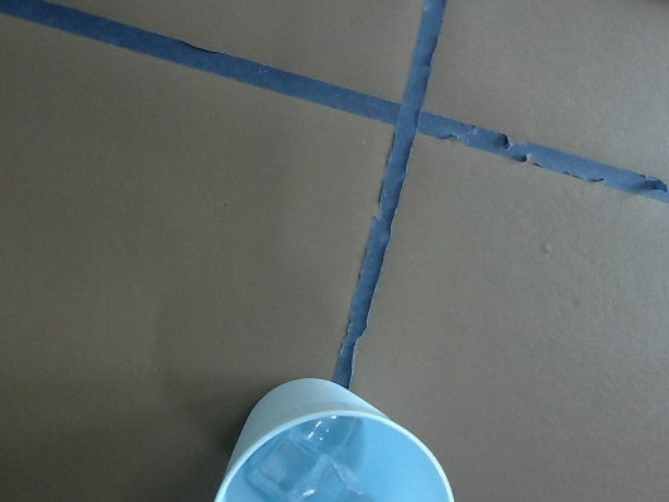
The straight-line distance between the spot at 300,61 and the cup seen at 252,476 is 7.0 inches.
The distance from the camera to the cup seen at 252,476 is 9.7 inches.
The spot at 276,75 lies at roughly 10.0 inches from the camera.
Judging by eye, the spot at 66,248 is 9.6 inches from the camera.
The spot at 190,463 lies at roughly 10.0 inches from the camera.
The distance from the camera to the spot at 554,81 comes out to 10.8 inches.
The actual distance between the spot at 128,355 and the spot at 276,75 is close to 5.3 inches.
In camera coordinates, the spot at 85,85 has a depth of 9.5 inches.
